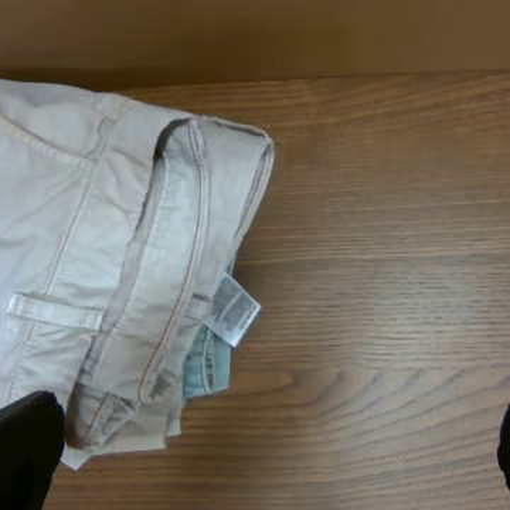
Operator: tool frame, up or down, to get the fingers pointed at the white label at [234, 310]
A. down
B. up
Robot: A
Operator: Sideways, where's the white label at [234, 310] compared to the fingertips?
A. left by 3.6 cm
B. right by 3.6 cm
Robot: A
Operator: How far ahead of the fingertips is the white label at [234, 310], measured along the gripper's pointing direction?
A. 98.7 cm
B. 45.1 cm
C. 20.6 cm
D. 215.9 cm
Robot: C
